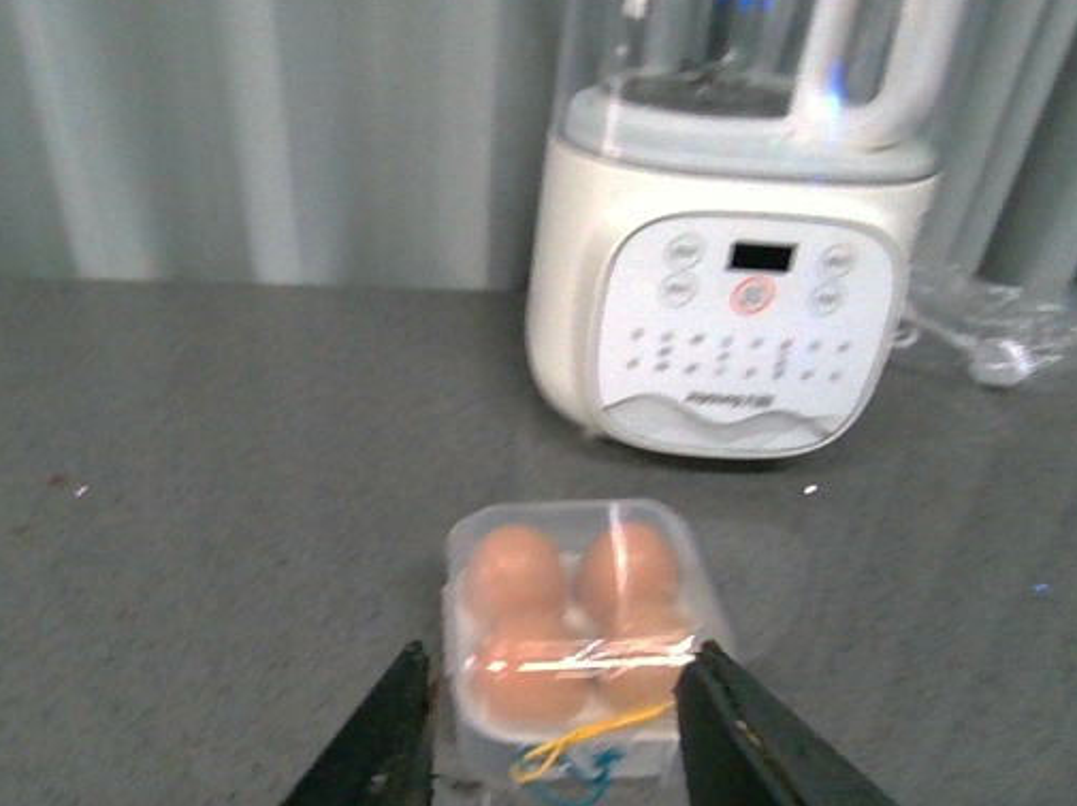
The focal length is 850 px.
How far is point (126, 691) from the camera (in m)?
0.347
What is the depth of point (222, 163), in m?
0.658
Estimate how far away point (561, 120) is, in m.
0.471
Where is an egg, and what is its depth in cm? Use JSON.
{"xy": [512, 572], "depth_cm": 32.6}
